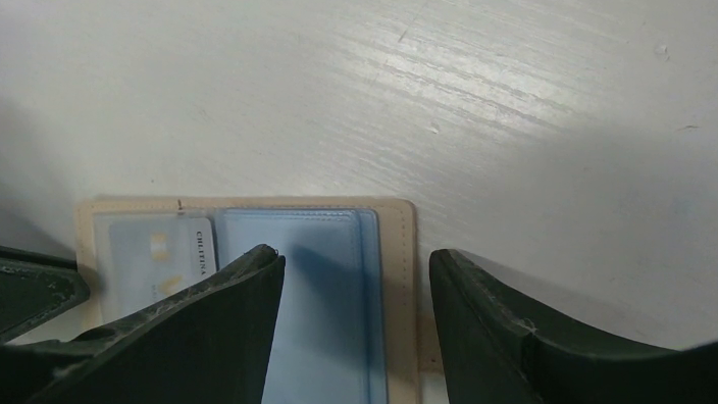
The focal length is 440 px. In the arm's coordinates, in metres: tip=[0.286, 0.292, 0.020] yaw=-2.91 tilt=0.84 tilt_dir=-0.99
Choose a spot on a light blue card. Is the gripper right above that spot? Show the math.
Light blue card: at (154, 257)
Going straight down, the gripper lands at: (368, 251)
Offset right in the picture ≈ -0.102 m
Offset up in the picture ≈ -0.012 m
Picture right, in the arm's axes = (cos(yaw), sin(yaw)) = (cos(-2.91), sin(-2.91)) = (-0.973, -0.230)
Picture up, in the arm's axes = (-sin(yaw), cos(yaw)) = (0.230, -0.973)
Move = offset right * picture right + offset up * picture up = -0.102 * (-0.973, -0.230) + (-0.012) * (0.230, -0.973) = (0.096, 0.035) m
Goal = tip + move = (0.286, 0.292) + (0.096, 0.035) = (0.382, 0.327) m
Length of the move = sqrt(0.096^2 + 0.035^2) = 0.102 m
Lined up (within 0.02 m)? 0.102 >= 0.02, so no
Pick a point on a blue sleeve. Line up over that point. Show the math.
Blue sleeve: at (325, 299)
Going straight down, the gripper lands at: (368, 251)
Offset right in the picture ≈ -0.017 m
Offset up in the picture ≈ -0.021 m
Picture right, in the arm's axes = (cos(yaw), sin(yaw)) = (cos(-2.91), sin(-2.91)) = (-0.973, -0.230)
Picture up, in the arm's axes = (-sin(yaw), cos(yaw)) = (0.230, -0.973)
Move = offset right * picture right + offset up * picture up = -0.017 * (-0.973, -0.230) + (-0.021) * (0.230, -0.973) = (0.012, 0.024) m
Goal = tip + move = (0.286, 0.292) + (0.012, 0.024) = (0.298, 0.316) m
Length of the move = sqrt(0.012^2 + 0.024^2) = 0.027 m
Lined up before moving (within 0.02 m)? 0.027 >= 0.02, so no
